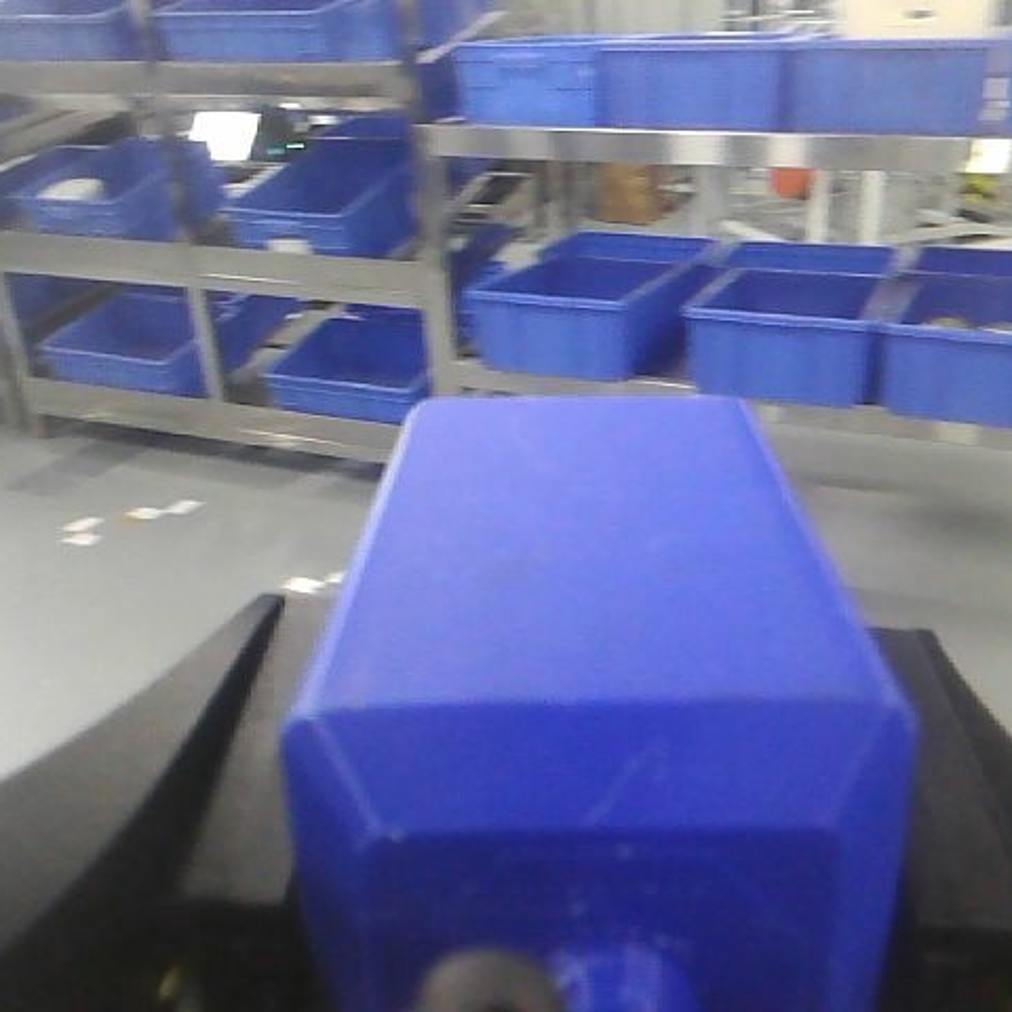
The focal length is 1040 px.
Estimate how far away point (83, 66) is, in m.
2.335
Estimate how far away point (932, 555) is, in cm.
216.5
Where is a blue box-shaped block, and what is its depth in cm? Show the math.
Pixel: (601, 715)
Endpoints: (296, 705), (907, 705)
Size in the image = 907 − 296 = 611 px
Real size ≈ 4.3 cm
Depth = focal length × real size / size in the image = 1040 × 4.3 / 611 = 7.3 cm
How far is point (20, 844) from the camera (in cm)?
6.9
